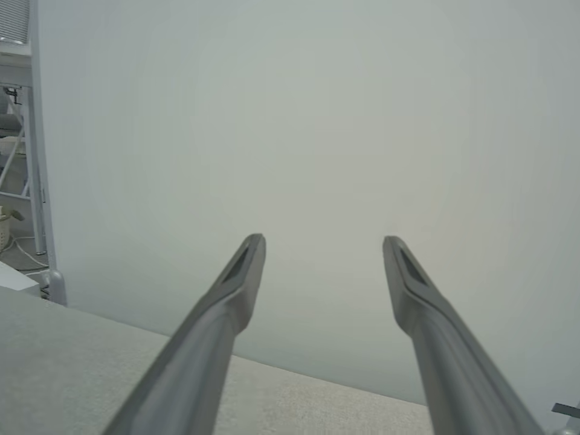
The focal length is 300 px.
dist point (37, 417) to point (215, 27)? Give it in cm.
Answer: about 59.3 cm
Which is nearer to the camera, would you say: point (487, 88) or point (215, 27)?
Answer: point (487, 88)
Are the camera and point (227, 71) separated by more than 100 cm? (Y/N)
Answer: N
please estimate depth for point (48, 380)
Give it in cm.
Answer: about 34.5 cm
